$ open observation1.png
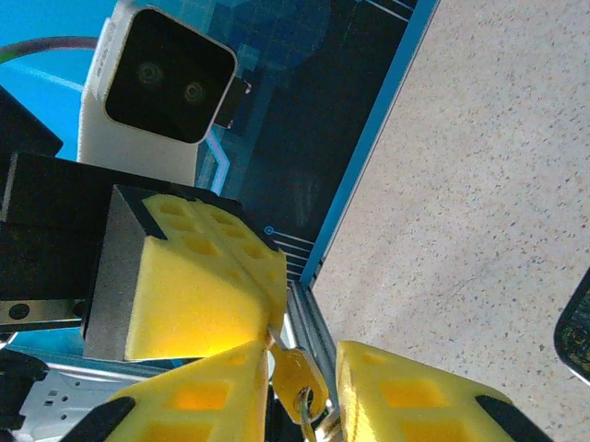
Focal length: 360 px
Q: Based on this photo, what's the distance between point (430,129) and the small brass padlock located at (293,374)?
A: 41.9 cm.
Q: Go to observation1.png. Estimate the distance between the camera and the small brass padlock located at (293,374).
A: 8.7 cm.
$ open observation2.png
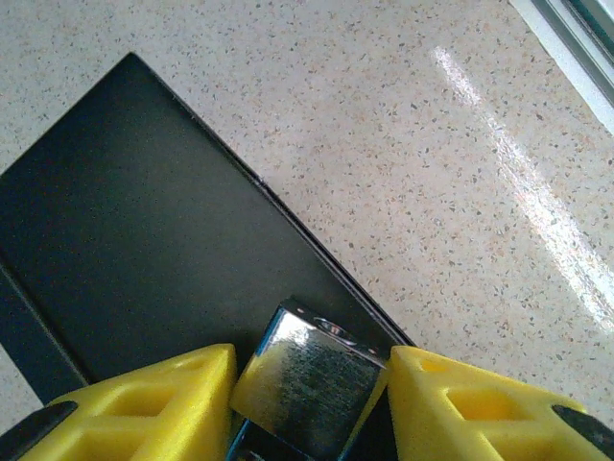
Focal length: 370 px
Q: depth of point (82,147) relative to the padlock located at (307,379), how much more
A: 3.0 cm.
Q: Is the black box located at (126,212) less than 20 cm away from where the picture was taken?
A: Yes.
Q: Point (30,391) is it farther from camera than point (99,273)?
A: Yes.
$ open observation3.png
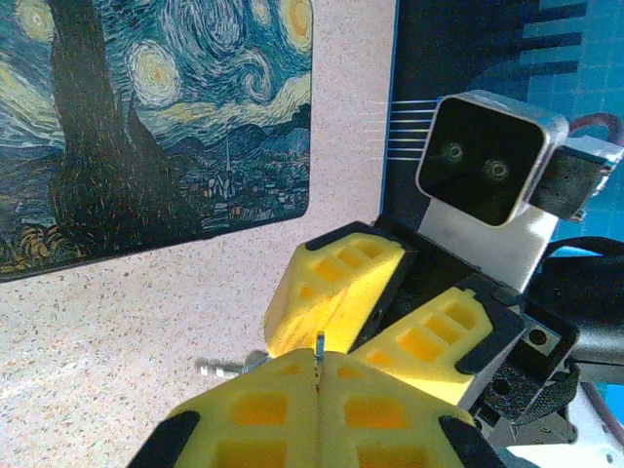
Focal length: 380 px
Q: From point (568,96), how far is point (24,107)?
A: 73.4 cm.
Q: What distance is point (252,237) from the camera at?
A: 40.9 cm.
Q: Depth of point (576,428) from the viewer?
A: 24.7 cm.
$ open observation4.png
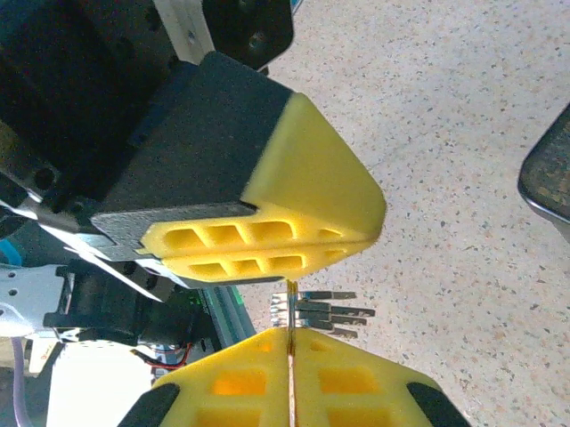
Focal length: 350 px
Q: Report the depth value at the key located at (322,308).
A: 10.4 cm.
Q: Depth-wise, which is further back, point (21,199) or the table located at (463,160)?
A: The table located at (463,160).
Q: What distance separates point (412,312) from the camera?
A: 23.6 cm.
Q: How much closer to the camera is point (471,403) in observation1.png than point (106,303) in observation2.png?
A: 4.5 cm.
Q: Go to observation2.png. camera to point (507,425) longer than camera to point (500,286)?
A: No.
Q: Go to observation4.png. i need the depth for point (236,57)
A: 14.8 cm.
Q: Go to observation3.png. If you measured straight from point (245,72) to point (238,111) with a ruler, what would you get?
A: 2.6 cm.
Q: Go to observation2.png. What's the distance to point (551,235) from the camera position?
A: 25.0 cm.
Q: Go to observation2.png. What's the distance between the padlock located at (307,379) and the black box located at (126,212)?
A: 7.0 cm.
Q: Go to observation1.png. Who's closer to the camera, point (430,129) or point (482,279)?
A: Point (482,279).
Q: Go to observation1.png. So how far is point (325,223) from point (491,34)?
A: 41.8 cm.
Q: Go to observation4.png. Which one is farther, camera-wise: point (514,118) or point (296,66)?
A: Point (296,66).
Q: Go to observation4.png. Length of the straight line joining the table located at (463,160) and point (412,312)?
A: 11.1 cm.
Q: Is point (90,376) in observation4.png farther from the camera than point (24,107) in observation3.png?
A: Yes.
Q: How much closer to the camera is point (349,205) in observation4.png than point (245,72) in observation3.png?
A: 15.9 cm.
